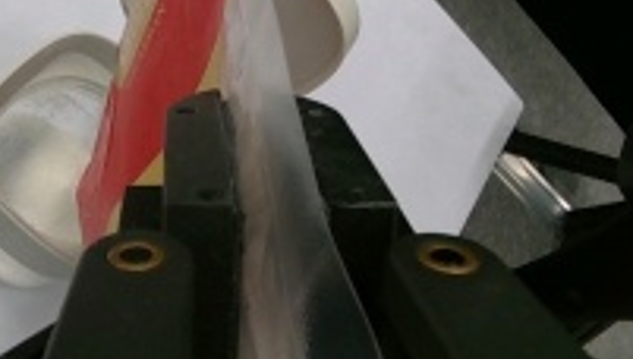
Straight-line distance, the surface at (524,130) to the surface at (628,218) (millimeters)? Digits only.
Answer:
1120
Could you estimate how far the surface at (524,130) is from the camera (millimeters)? Digits only.
Answer:
1604
What's the depth to the surface at (628,218) (millimeters)? Digits only.
Answer:
517
Compared with the surface at (325,48), is the surface at (215,159) closer to the camera? Yes or no?
Answer:
Yes.
Less than 200 millimeters from the camera: is that where the surface at (26,203) is? Yes or no?
Answer:
No.
Would you say the surface at (124,262) lies more than 100 millimeters from where the camera is? Yes or no?
Answer:
No.
